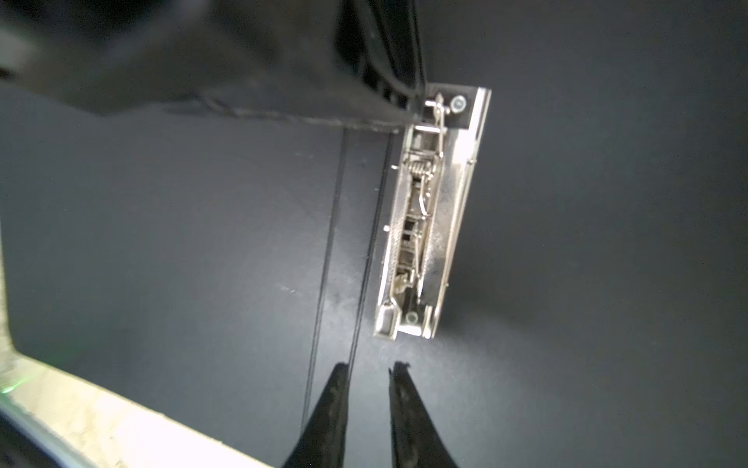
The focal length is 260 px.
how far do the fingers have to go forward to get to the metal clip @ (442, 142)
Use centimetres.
approx. 5.1 cm
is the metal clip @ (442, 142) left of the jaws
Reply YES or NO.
NO
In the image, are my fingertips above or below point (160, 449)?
above
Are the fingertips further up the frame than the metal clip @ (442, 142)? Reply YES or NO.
NO
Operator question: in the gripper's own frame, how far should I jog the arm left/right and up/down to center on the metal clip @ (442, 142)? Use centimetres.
3.2 cm to the right, 6.9 cm up
